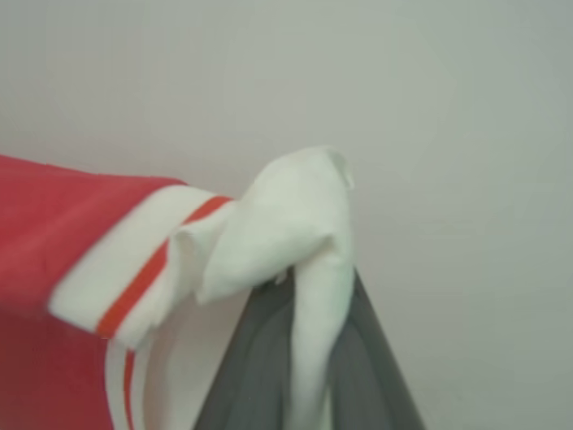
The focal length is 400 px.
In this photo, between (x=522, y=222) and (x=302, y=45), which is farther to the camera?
(x=522, y=222)

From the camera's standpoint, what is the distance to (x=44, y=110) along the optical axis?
28.4 centimetres

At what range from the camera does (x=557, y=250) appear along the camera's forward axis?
28.2cm

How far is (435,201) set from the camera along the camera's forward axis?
0.910ft

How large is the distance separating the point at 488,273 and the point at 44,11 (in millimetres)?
357

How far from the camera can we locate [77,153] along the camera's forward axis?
0.295m

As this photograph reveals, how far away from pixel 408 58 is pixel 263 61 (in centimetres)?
8.9

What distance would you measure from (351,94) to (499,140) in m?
0.102

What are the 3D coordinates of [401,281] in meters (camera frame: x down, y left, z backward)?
(0.052, -0.090, -0.310)

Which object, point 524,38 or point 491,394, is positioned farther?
point 491,394

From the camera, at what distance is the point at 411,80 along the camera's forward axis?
0.243 m

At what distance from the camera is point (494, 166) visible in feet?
0.858

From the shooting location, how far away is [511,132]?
0.819 ft

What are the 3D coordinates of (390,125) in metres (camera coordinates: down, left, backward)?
(-0.059, -0.069, -0.258)

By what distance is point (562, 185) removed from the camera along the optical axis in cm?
26.1

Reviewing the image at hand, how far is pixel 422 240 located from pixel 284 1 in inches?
7.37

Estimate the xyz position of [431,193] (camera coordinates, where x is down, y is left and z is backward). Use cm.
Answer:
(-1.5, -10.3, -27.5)

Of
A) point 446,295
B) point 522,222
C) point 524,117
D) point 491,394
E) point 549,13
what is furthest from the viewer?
point 491,394

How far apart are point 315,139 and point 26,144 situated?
214 mm

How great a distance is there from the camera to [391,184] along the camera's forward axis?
276 millimetres

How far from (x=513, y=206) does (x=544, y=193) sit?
0.85 inches

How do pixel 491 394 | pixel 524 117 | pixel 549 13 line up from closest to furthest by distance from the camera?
pixel 549 13, pixel 524 117, pixel 491 394
